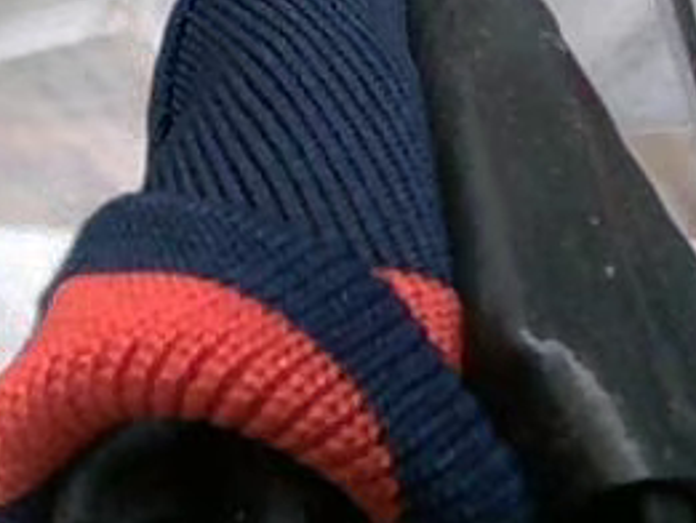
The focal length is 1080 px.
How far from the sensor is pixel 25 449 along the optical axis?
0.217 feet

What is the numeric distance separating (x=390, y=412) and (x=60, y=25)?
122.4 cm

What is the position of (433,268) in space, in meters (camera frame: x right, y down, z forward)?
(0.005, 0.000, 0.061)

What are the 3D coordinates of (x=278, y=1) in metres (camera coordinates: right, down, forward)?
(-0.005, -0.018, 0.073)

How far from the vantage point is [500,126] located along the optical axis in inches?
2.59

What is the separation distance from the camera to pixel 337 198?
62 millimetres

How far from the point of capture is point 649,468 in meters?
0.070

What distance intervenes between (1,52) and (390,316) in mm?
1216

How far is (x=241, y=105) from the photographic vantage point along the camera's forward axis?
2.64 inches

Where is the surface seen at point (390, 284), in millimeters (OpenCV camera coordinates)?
(2, 1, 60)

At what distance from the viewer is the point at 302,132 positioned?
6.4 cm

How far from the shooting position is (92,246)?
6.5cm

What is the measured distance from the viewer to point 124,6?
3.993ft

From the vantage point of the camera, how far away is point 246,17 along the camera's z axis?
7.3cm
